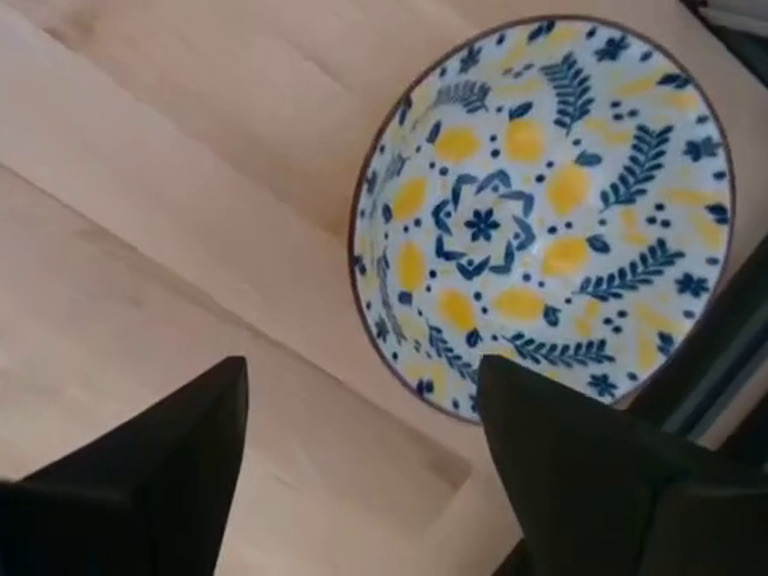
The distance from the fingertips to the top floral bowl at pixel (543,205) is 0.112 m.
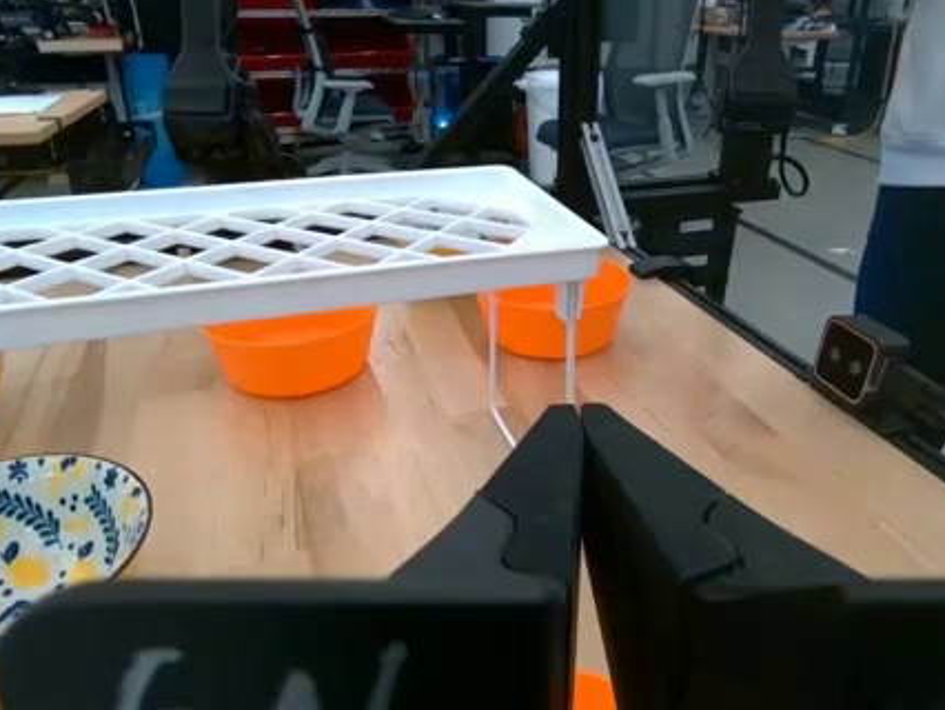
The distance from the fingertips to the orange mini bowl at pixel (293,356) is 0.362 m.
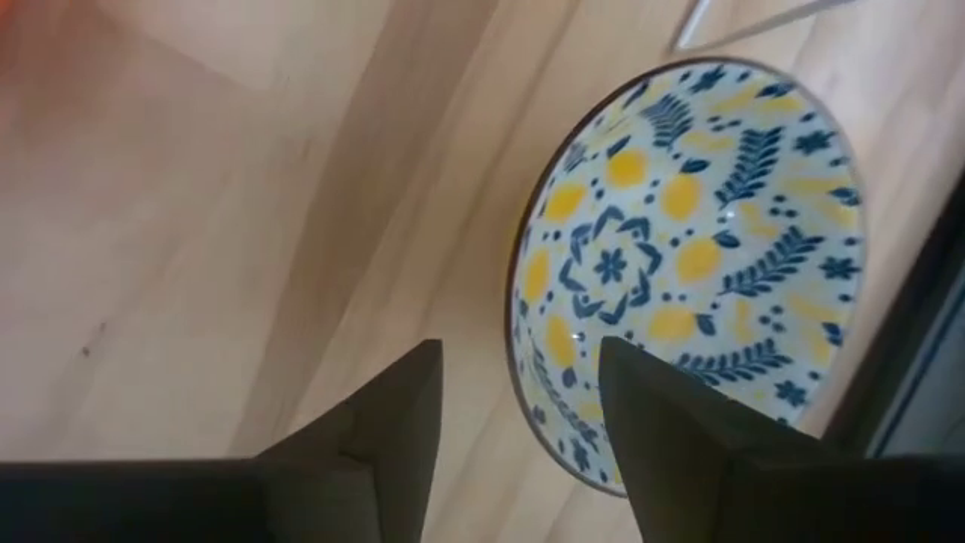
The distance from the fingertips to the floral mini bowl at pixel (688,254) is 0.095 m.
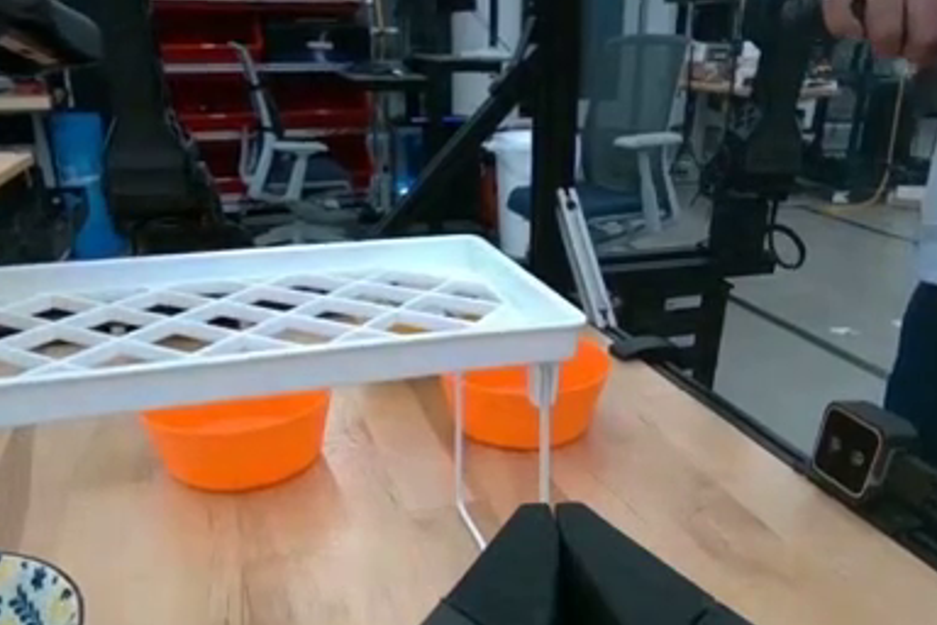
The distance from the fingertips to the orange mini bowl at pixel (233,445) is 0.362 m.
